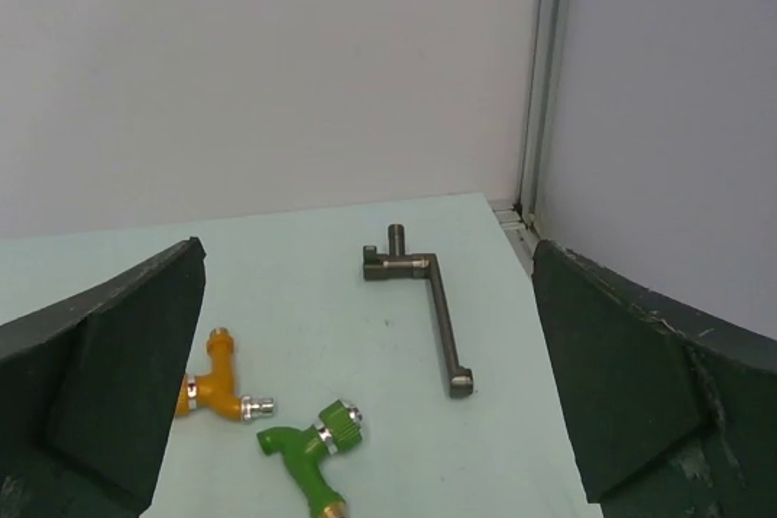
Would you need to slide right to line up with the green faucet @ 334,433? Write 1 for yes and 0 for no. 0
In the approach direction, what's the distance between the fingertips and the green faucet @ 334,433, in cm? roughly 5.3 centimeters
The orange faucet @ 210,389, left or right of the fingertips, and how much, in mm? left 144 millimeters
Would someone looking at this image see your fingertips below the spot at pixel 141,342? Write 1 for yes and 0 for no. 0
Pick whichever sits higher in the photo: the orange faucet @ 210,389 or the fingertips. the fingertips
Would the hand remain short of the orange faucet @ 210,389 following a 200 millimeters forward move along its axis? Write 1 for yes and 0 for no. 0
